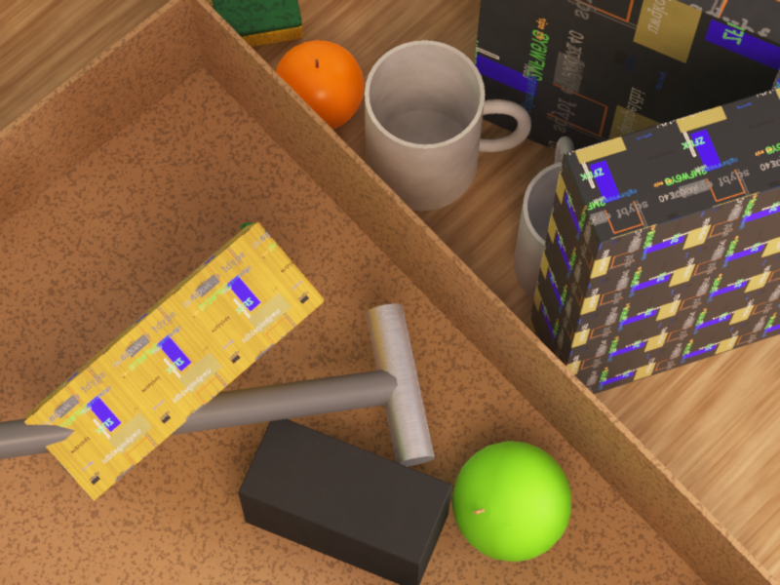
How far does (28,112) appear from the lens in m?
1.417

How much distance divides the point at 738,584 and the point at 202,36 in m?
0.562

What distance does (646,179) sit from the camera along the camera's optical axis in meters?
1.186

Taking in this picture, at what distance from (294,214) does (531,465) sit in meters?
0.287

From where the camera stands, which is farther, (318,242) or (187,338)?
(318,242)

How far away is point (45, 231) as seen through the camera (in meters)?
1.512

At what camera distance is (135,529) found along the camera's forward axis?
1.431m

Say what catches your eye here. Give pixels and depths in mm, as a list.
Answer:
- hammer (298, 399): 1358 mm
- mug (430, 112): 1547 mm

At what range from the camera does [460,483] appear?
1.384 metres

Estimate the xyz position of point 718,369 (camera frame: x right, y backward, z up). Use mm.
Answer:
(242, -1479, -56)

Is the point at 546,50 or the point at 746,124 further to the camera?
the point at 546,50

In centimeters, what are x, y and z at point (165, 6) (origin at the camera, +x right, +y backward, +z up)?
(-16.2, -144.8, 20.7)

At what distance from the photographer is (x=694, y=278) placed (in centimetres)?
129.2

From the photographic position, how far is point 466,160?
1.469 meters

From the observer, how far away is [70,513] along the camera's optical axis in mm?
1435

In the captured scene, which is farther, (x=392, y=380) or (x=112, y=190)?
(x=112, y=190)

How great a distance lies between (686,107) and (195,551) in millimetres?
466

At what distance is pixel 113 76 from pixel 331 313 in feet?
0.776
